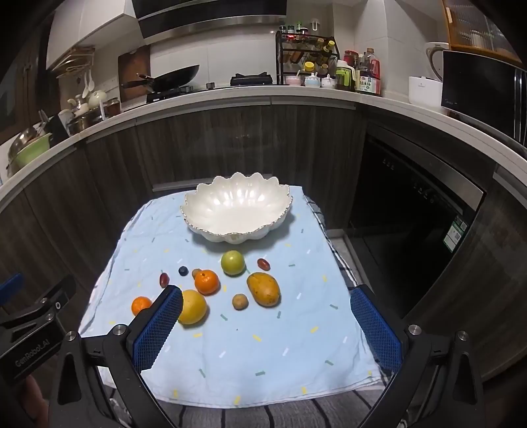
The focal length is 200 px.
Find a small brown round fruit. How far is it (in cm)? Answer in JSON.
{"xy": [239, 301], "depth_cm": 33.1}
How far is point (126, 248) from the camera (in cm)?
45.0
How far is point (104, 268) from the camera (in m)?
0.878
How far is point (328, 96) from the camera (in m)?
0.643
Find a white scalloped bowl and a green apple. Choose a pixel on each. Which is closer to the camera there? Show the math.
White scalloped bowl: at (237, 211), depth ≈ 57.4 cm
Green apple: at (233, 262), depth ≈ 38.3 cm
Comparison: 38.3 < 57.4
Closer to the camera: green apple
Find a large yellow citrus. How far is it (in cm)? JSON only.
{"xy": [193, 307], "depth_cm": 29.4}
